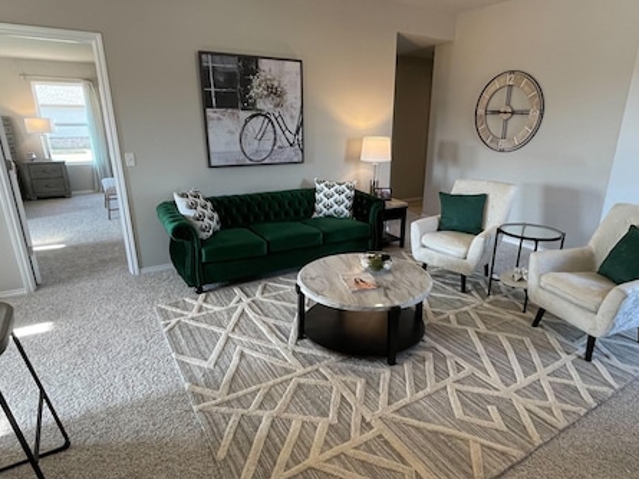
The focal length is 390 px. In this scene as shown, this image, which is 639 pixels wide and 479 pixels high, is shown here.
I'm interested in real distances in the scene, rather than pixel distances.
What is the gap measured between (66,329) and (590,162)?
513 centimetres

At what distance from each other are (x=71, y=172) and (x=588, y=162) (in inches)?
355

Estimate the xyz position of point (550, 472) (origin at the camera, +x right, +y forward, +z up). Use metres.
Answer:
(1.09, 1.78, -1.09)

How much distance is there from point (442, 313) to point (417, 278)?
60 centimetres

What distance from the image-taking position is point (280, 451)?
6.34 ft

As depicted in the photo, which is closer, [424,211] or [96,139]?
[424,211]

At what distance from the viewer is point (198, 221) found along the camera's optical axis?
3.71m

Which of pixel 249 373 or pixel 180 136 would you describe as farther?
pixel 180 136

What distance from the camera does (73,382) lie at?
2467 mm

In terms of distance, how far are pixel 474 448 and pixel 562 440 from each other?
471mm

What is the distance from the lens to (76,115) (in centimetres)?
847

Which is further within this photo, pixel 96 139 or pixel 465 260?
pixel 96 139

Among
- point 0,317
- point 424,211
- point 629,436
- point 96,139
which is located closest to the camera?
point 0,317

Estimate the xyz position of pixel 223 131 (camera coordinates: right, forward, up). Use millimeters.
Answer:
(-988, 4156, 1126)

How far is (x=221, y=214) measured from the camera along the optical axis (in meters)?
4.14

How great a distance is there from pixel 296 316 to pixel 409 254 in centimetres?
189

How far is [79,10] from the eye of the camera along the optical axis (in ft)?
11.2

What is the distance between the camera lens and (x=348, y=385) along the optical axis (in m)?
2.39

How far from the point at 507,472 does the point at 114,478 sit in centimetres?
181

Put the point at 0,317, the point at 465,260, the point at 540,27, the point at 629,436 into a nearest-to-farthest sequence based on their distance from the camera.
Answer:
the point at 0,317 → the point at 629,436 → the point at 465,260 → the point at 540,27

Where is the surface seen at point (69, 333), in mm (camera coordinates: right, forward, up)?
(-1846, 3017, -701)

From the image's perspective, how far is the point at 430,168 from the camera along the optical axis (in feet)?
19.8

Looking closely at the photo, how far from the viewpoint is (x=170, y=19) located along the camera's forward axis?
374 cm
